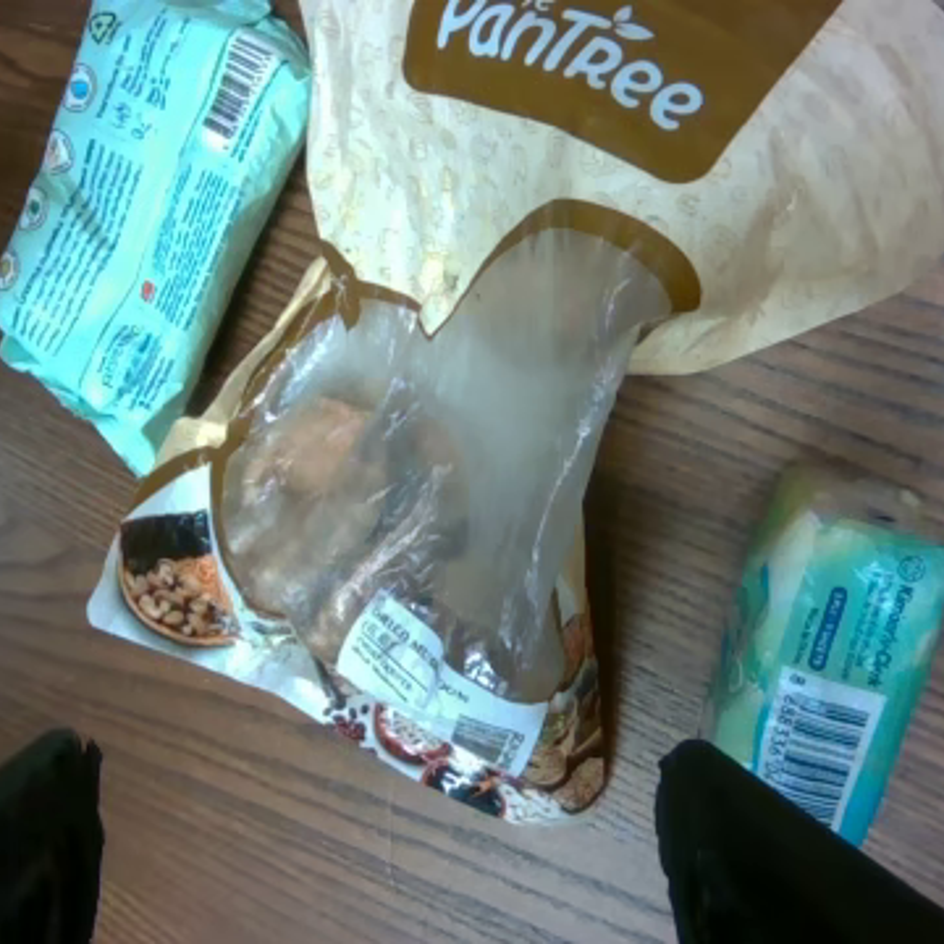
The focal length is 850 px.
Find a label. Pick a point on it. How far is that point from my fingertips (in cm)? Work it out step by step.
Where the fingertips would meet: pixel (397, 781), depth ≈ 9.5 cm
Label: pixel (649, 74), depth ≈ 13.9 cm
Ahead = object depth − fingertip depth = 13.9 − 9.5 = 4.4 cm
Right of the fingertips ≈ 4.1 cm
Down from the fingertips ≈ -10.0 cm
Total distance = √(ahead² + right² + down²) = √(4.4² + 4.1² + (-10.0)²) = 11.7 cm
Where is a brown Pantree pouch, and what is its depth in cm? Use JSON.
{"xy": [635, 182], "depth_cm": 13.5}
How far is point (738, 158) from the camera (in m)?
0.135
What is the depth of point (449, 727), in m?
0.190
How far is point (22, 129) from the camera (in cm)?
28.1
